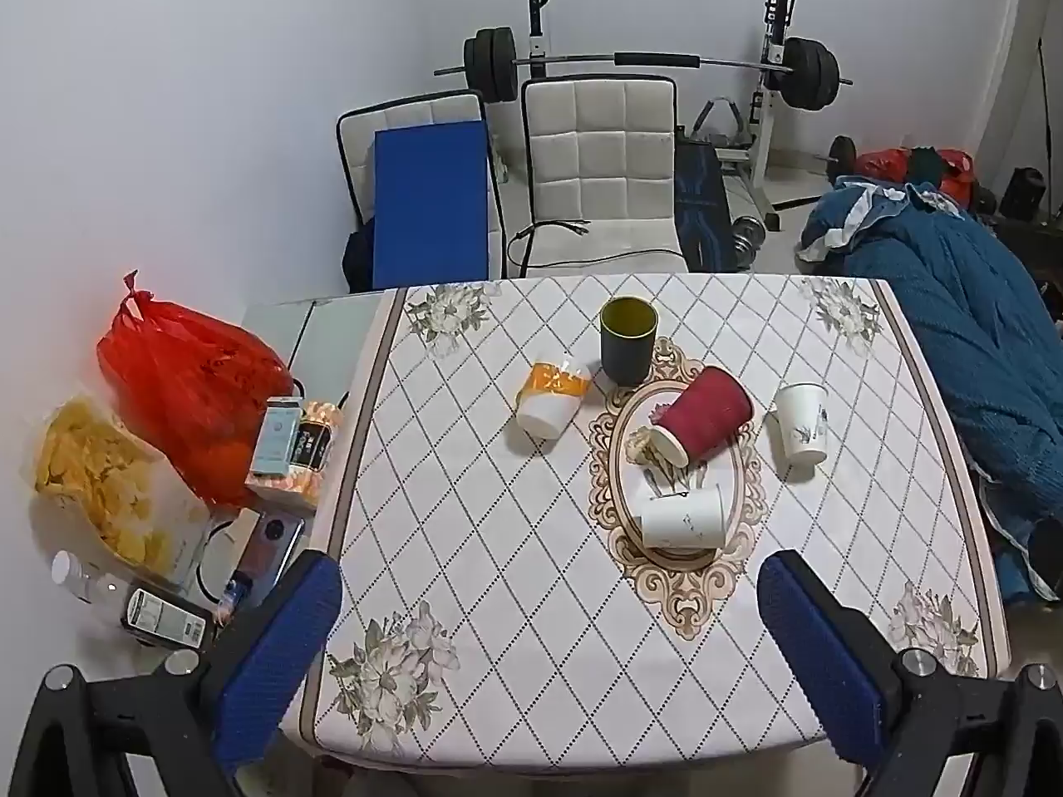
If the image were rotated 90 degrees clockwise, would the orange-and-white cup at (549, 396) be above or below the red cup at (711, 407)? above
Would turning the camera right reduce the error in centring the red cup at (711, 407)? yes
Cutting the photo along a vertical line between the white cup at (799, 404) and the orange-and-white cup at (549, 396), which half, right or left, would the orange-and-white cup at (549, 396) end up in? left
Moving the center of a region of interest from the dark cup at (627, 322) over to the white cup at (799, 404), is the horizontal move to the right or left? right
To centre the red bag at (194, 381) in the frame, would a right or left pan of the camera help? left
